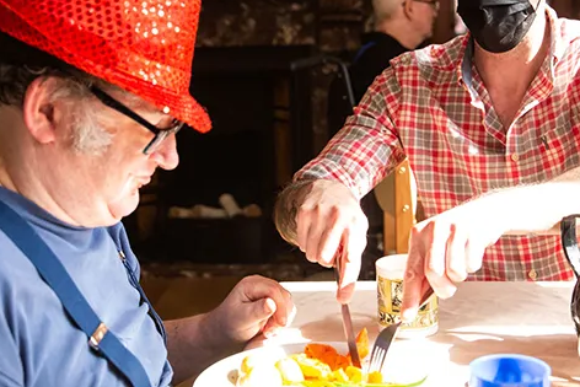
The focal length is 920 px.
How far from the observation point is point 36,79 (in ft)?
3.15

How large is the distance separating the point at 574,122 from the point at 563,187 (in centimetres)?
43

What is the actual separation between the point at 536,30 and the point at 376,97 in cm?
36

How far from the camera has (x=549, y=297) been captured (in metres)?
1.49

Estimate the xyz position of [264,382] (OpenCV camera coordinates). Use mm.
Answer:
(-31, 235, 1157)

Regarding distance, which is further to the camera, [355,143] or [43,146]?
[355,143]

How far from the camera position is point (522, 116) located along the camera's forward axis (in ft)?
5.80

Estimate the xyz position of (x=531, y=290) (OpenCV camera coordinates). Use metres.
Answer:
(0.40, 0.16, 1.53)

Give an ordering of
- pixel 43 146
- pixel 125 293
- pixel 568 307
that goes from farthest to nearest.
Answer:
1. pixel 568 307
2. pixel 125 293
3. pixel 43 146

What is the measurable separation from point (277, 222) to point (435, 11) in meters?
2.47

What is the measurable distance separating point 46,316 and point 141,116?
234mm

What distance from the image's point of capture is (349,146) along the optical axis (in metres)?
1.84

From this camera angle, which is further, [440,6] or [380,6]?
[440,6]

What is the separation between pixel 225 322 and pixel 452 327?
13.4 inches

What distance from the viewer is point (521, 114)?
1760mm

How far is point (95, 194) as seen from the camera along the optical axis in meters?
1.04

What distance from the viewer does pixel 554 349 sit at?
1277mm

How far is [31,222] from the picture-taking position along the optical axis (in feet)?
3.34

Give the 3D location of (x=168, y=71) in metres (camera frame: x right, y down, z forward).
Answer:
(-0.13, -0.13, 1.01)

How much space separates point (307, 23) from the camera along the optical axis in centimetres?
460

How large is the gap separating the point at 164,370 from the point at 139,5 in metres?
0.53

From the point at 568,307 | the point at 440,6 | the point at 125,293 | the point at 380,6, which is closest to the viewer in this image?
the point at 125,293

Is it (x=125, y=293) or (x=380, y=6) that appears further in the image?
(x=380, y=6)
